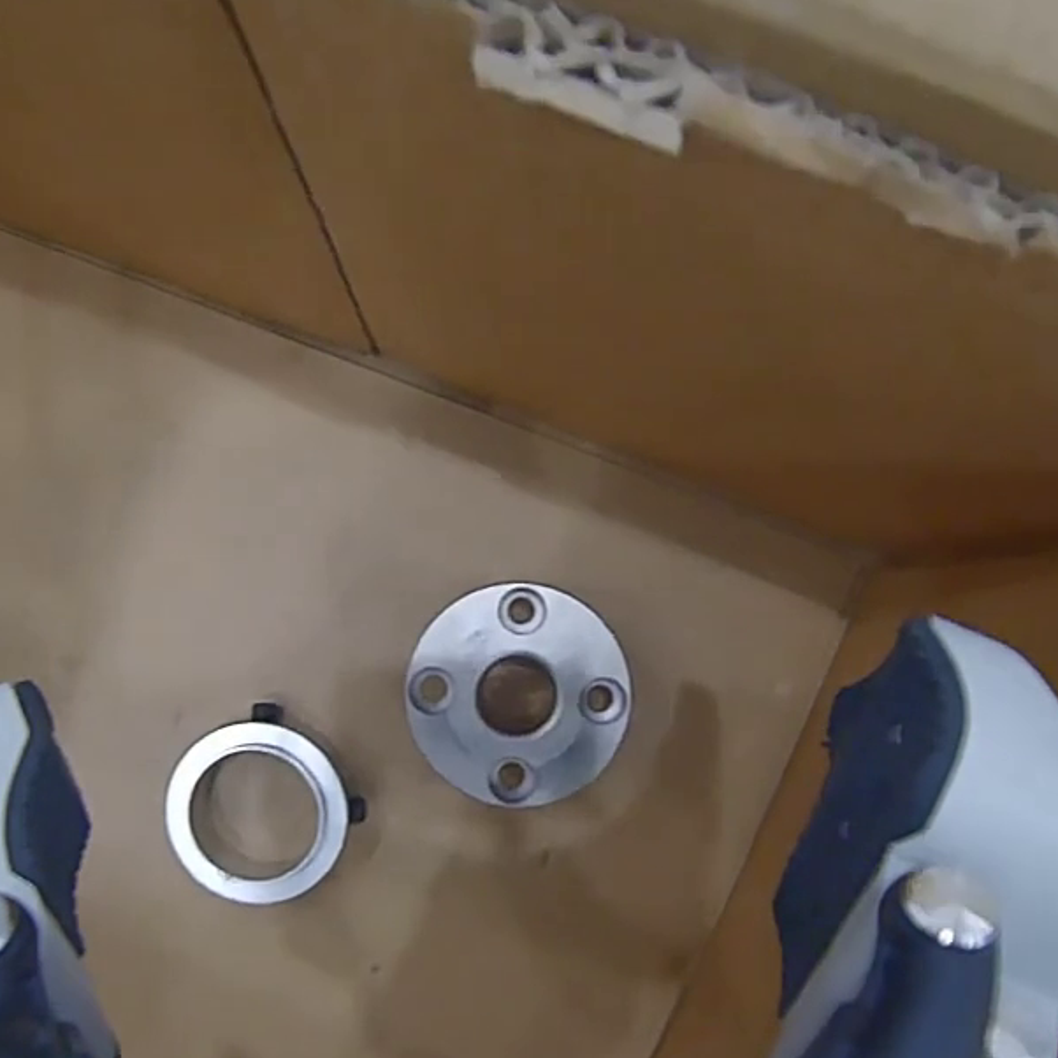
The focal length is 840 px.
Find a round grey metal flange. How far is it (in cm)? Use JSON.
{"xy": [521, 696], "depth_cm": 20.9}
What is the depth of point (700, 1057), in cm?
21.0
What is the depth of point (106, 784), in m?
0.237
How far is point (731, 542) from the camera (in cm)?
22.4
